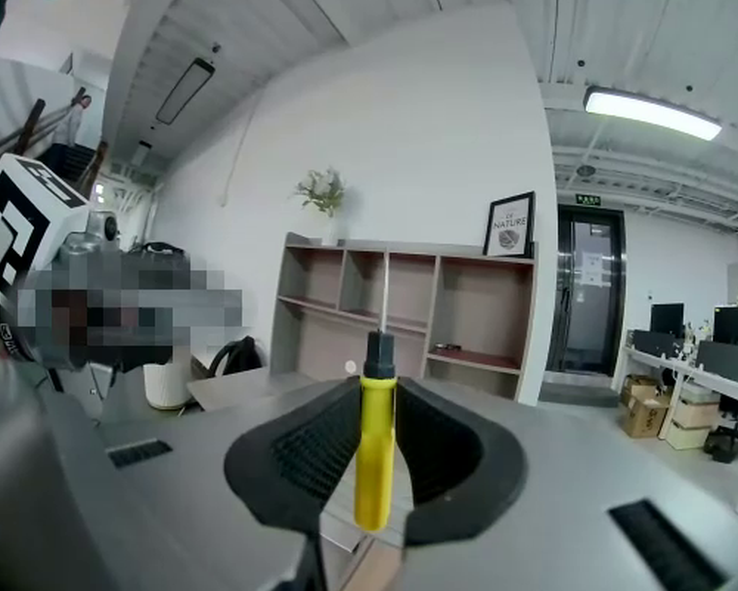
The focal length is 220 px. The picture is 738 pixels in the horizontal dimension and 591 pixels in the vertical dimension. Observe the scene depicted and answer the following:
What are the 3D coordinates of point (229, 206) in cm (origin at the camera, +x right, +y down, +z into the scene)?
(-104.2, -63.4, 141.6)

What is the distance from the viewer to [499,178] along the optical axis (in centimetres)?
62.9

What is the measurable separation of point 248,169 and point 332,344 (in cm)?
137.4

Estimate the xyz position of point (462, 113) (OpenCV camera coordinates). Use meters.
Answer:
(0.377, -0.725, 0.674)

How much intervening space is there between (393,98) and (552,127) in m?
1.902

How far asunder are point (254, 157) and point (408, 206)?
1.279 metres

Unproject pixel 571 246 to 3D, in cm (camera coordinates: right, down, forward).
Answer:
(299.1, -64.4, 251.3)

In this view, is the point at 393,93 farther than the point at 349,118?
No

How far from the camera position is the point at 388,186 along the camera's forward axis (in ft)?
2.707

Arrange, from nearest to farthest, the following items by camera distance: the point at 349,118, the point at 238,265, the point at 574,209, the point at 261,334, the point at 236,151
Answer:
the point at 349,118 → the point at 261,334 → the point at 238,265 → the point at 236,151 → the point at 574,209

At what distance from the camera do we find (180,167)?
7.635ft

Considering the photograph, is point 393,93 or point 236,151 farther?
point 236,151

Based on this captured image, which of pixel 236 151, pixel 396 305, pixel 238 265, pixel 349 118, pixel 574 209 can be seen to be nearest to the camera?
pixel 396 305

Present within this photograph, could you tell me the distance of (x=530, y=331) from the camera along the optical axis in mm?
487

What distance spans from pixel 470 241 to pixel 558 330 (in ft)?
10.411

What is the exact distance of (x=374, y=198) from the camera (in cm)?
85.6

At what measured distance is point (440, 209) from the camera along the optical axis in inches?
28.76

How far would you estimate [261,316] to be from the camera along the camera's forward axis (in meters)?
1.156

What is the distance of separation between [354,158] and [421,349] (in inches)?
33.98

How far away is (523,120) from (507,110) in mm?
81

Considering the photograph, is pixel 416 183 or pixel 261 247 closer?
pixel 416 183

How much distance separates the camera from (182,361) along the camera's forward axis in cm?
110.3

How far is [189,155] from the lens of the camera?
218.3 cm
